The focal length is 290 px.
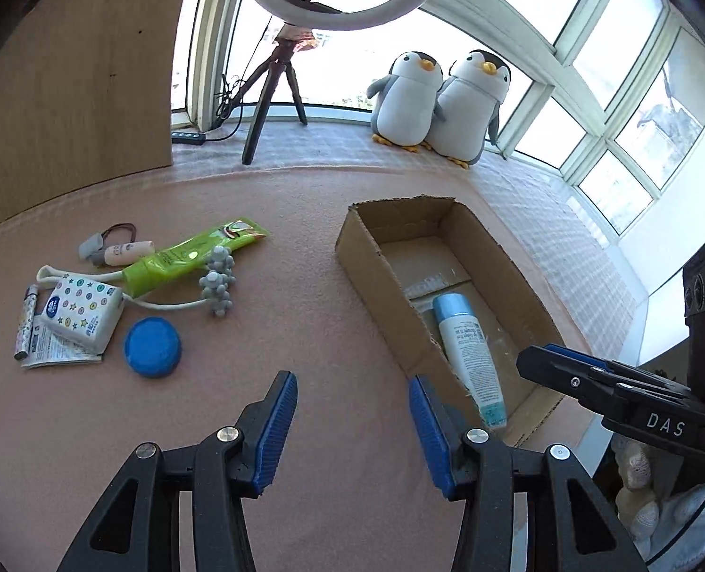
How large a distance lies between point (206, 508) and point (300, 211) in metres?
0.324

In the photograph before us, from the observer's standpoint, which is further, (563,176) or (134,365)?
(563,176)

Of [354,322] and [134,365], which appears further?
[354,322]

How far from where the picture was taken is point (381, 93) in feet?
1.576

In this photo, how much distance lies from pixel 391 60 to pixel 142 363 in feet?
2.206

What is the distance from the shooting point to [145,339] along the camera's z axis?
0.184 meters

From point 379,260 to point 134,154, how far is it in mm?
360

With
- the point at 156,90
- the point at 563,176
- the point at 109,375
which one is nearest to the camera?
the point at 109,375

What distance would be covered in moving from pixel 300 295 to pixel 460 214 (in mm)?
225

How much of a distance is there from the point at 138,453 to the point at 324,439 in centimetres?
16.0

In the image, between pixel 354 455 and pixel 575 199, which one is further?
pixel 575 199

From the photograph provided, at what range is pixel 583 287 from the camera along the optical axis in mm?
503

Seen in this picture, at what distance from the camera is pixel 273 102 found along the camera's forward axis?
0.471 meters

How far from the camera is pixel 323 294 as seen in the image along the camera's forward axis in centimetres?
27.7

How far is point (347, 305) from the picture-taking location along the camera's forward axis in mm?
278

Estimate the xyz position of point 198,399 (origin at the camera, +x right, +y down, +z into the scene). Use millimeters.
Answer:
(-117, 84, 185)

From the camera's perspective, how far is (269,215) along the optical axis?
31.9cm

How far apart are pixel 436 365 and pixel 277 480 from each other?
0.146 metres

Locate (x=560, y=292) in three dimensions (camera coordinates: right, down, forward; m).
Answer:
(0.386, 0.007, 0.440)

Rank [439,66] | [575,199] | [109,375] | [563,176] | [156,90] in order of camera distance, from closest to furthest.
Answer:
1. [109,375]
2. [156,90]
3. [439,66]
4. [575,199]
5. [563,176]

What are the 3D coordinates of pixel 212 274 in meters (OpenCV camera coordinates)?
(-0.105, -0.009, 0.202)

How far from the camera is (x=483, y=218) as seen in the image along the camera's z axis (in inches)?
18.91

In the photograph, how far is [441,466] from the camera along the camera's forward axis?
0.219 feet
